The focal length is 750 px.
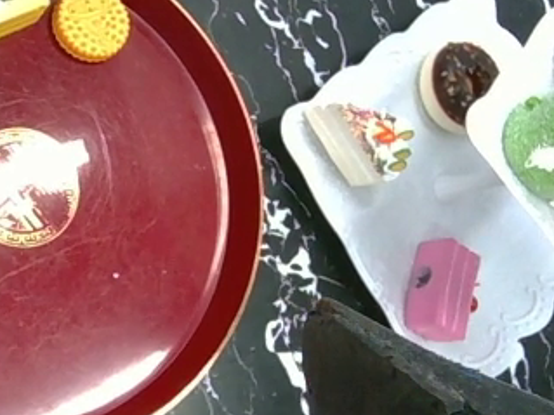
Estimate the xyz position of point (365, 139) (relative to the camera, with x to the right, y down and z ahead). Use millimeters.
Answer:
(54, -44, 519)

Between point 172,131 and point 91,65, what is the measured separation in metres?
0.067

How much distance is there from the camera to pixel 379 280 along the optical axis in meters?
0.553

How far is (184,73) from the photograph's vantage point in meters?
0.489

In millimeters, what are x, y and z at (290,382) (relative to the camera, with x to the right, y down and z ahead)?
(7, 115, 510)

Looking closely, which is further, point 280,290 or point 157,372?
point 280,290

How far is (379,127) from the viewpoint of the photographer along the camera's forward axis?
52.5 centimetres

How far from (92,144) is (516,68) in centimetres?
24.0

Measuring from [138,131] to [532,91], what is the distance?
0.742 ft

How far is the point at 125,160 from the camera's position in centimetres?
45.7

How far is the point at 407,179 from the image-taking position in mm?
589

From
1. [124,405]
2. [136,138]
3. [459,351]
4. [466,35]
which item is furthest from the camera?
[466,35]

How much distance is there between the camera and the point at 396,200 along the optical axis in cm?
58.0

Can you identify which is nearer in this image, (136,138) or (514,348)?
(136,138)

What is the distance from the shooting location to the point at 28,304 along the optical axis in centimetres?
40.7

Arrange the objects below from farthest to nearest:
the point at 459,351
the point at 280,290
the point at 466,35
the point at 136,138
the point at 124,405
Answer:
the point at 466,35 > the point at 459,351 > the point at 280,290 > the point at 136,138 > the point at 124,405

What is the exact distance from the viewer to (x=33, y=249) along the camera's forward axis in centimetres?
41.4

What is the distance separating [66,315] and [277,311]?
0.150 meters

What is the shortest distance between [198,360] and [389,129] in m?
0.202

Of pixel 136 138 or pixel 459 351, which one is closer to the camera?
pixel 136 138

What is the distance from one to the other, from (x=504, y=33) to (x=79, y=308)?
410 millimetres

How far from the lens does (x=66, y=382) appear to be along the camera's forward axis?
16.30 inches

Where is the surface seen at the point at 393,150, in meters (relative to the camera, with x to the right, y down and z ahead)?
(0.073, -0.038, 0.533)
